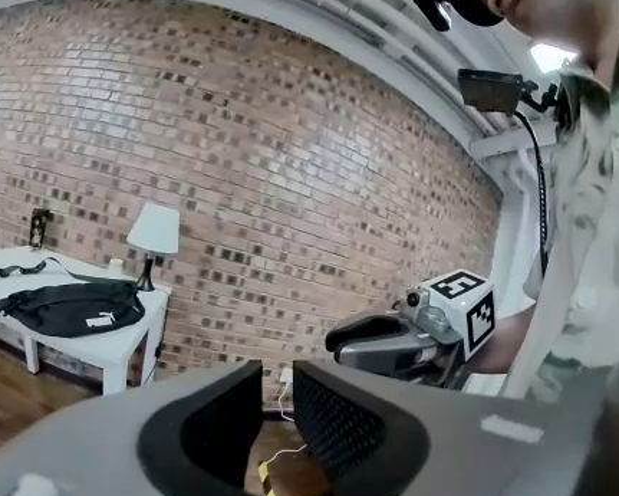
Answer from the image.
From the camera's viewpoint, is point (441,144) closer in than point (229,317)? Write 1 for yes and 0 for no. 0
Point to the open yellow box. Not in the image
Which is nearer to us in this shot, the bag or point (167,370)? bag
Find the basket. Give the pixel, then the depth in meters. No basket in this image
